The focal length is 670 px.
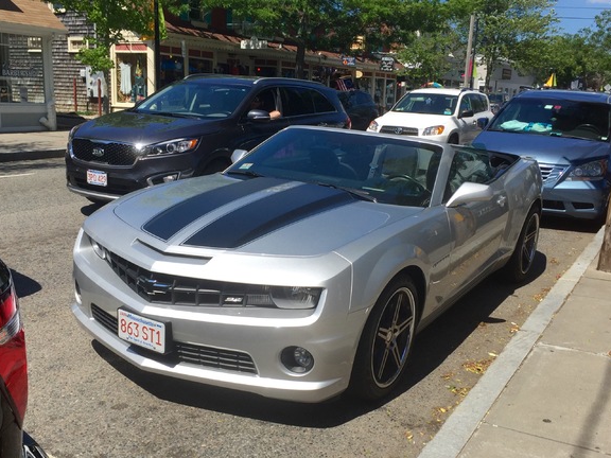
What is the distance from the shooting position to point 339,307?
328 cm

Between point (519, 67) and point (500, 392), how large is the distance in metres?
48.7

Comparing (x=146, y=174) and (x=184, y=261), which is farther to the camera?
(x=146, y=174)

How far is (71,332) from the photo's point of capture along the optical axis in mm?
4616

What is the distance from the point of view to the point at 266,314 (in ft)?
10.7

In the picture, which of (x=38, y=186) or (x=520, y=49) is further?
(x=520, y=49)

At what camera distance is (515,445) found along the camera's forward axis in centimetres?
337

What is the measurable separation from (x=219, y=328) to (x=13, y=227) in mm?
5046

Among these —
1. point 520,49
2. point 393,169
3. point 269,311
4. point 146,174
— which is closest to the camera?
point 269,311

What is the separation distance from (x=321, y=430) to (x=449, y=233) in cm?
158

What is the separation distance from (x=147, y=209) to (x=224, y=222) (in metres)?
0.63

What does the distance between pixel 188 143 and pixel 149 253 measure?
4.38 m

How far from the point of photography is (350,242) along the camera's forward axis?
11.7ft

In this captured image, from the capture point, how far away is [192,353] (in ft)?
11.1

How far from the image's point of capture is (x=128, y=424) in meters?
3.48

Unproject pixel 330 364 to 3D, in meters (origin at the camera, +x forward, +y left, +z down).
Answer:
(3.32, -0.12, 0.67)

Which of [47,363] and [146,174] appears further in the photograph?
[146,174]

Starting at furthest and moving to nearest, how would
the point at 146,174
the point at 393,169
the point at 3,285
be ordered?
the point at 146,174, the point at 393,169, the point at 3,285

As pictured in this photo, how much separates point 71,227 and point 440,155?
15.0 ft

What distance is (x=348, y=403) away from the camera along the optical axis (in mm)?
3844

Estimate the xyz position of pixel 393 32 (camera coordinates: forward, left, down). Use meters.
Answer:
(26.94, -3.52, -7.92)

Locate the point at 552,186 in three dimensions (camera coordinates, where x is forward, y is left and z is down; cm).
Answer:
(864, -318, -55)

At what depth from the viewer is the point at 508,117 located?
10.4m
